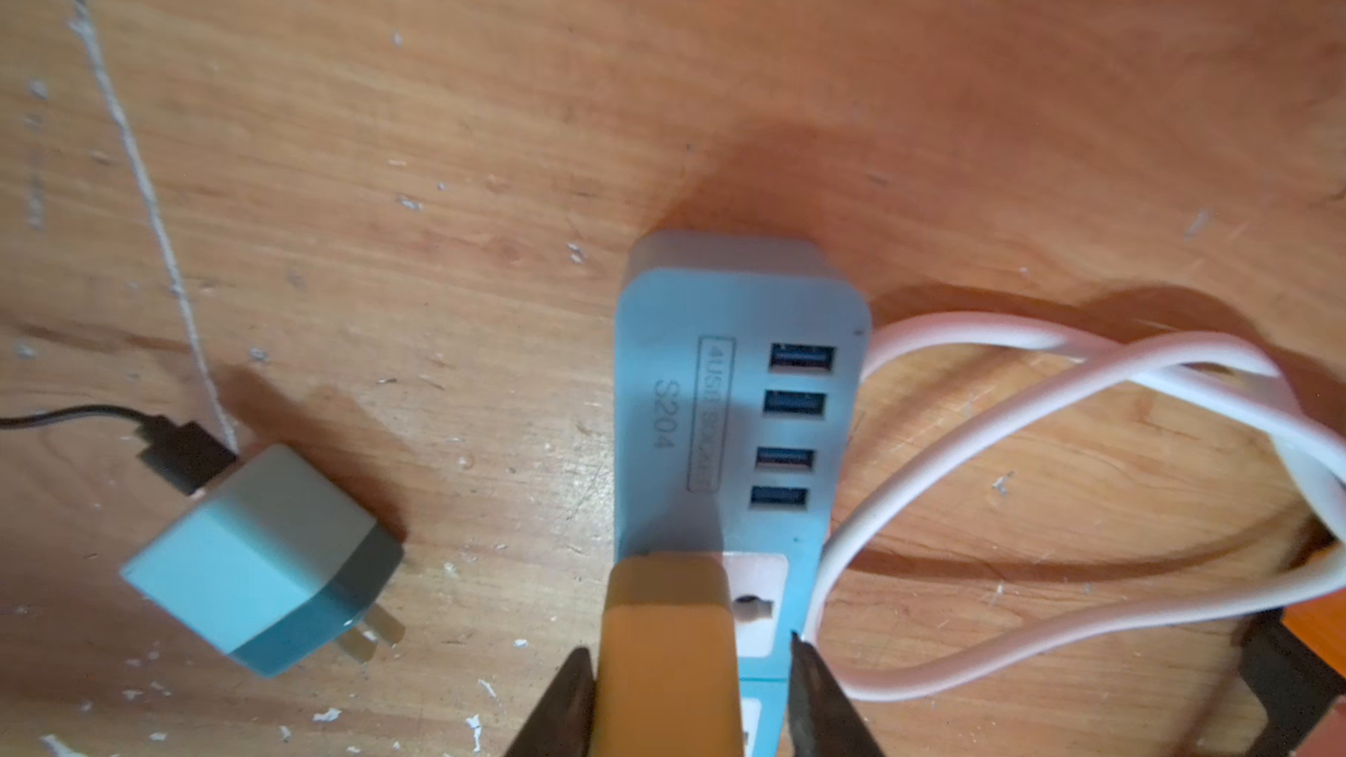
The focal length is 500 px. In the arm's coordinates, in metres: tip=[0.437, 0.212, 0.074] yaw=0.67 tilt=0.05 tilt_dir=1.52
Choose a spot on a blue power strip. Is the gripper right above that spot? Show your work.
Blue power strip: pixel (691, 419)
Spot straight below the gripper: (698, 674)
Error right in the picture ≈ -0.001 m
Error up in the picture ≈ 0.040 m
Picture right, in the arm's axes = (cos(yaw), sin(yaw)) = (cos(0.67), sin(0.67)) = (0.784, 0.621)
Picture up, in the arm's axes = (-sin(yaw), cos(yaw)) = (-0.621, 0.784)
Move = error right × picture right + error up × picture up = -0.001 × (0.784, 0.621) + 0.040 × (-0.621, 0.784) = (-0.026, 0.031) m
New position = tip + move = (0.437, 0.212) + (-0.026, 0.031) = (0.411, 0.243) m
Length of the move = √((-0.026)² + 0.031²) = 0.040 m
Lined up (within 0.02 m)? 0.040 ≥ 0.02, so no
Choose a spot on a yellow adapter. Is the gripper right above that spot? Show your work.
Yellow adapter: pixel (666, 727)
Spot straight below the gripper: (698, 674)
Error right in the picture ≈ -0.006 m
Error up in the picture ≈ 0.006 m, ignoring height (the point only appears below the landing spot because of the viewpoint)
Picture right, in the arm's axes = (cos(yaw), sin(yaw)) = (cos(0.67), sin(0.67)) = (0.784, 0.621)
Picture up, in the arm's axes = (-sin(yaw), cos(yaw)) = (-0.621, 0.784)
Move = error right × picture right + error up × picture up = -0.006 × (0.784, 0.621) + 0.006 × (-0.621, 0.784) = (-0.008, 0.001) m
New position = tip + move = (0.437, 0.212) + (-0.008, 0.001) = (0.429, 0.213) m
Length of the move = √((-0.008)² + 0.001²) = 0.008 m
Lined up (within 0.02 m)? 0.008 < 0.02, so yes
